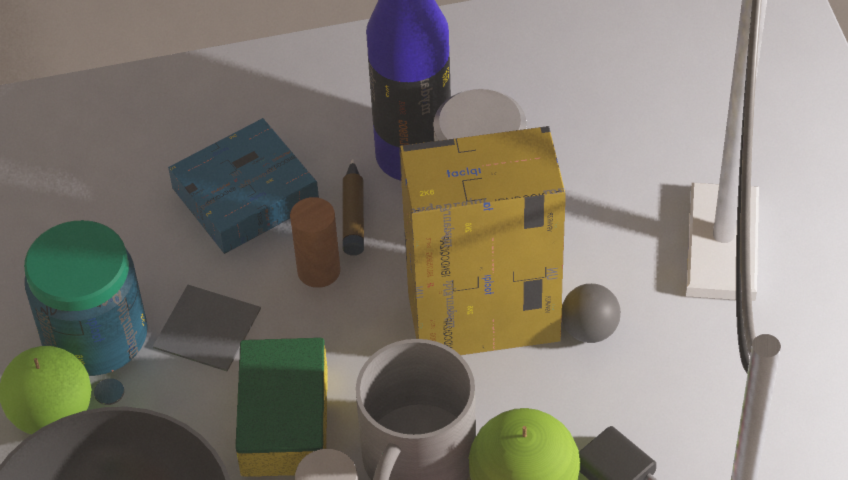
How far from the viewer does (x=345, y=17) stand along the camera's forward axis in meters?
3.013

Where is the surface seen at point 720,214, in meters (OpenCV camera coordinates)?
(0.215, -0.019, 1.562)

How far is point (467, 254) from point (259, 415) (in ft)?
0.598

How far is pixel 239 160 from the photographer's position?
163.2 cm

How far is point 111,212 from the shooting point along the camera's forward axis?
1.640 metres

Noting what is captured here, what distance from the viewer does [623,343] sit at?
5.090 feet

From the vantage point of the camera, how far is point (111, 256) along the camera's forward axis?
1.495 m

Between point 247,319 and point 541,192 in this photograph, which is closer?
point 541,192

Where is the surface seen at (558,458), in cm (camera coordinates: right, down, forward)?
(8.9, 14.5, 142.3)

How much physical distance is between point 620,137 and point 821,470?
0.327 metres

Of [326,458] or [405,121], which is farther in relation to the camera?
[405,121]

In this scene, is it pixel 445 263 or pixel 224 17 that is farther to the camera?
pixel 224 17

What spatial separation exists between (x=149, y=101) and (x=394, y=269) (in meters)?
0.260

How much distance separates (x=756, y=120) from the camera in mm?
1676

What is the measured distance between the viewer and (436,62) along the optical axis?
1.553 meters

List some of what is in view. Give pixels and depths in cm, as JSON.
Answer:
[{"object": "tile", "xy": [207, 327], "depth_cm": 156.8}, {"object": "cylinder", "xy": [315, 242], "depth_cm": 154.7}]

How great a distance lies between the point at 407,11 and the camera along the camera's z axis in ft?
4.981

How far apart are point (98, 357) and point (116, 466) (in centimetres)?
8.9
